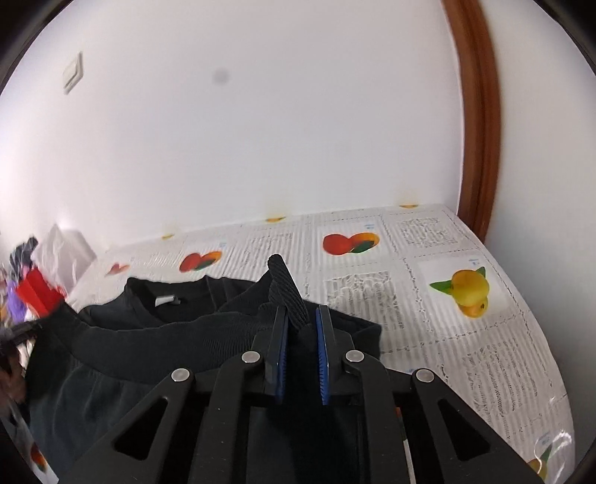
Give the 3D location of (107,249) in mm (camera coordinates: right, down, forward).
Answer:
(-557, -12, 484)

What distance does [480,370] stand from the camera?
14.5cm

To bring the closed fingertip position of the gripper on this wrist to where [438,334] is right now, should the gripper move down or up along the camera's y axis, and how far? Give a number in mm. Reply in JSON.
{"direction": "down", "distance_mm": 44}

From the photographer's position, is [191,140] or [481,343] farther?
[191,140]

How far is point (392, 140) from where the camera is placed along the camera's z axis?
1.071 feet

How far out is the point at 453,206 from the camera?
1.260 feet

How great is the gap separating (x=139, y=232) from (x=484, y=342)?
657 millimetres

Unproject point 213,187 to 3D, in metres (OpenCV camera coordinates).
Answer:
(-0.165, -0.123, 0.391)

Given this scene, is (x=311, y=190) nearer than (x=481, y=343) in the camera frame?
No

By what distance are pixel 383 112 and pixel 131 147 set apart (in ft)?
1.56

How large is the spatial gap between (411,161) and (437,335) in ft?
0.95

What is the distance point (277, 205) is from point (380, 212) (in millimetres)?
183

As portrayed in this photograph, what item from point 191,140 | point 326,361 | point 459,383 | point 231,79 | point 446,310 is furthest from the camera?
point 191,140

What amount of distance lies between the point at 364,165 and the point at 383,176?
3.8 centimetres

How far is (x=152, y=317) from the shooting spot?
246 millimetres

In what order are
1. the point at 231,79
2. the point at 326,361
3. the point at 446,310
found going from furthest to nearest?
the point at 231,79 → the point at 446,310 → the point at 326,361

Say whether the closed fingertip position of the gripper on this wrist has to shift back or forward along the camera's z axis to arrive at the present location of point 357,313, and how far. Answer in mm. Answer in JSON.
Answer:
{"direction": "forward", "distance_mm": 105}

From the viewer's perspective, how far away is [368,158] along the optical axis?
0.35m

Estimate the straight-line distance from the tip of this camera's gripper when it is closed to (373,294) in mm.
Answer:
143

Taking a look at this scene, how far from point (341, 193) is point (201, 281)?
0.27 m

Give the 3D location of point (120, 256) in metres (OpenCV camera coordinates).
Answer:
(-0.444, 0.008, 0.433)

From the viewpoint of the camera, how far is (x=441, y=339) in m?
0.18

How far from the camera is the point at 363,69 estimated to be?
0.866 ft

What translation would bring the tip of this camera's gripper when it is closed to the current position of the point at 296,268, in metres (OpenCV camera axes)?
(-0.010, -0.016, 0.176)

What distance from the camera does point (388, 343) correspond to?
197mm

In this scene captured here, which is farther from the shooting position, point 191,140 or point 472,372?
point 191,140

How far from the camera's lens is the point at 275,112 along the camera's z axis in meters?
0.32
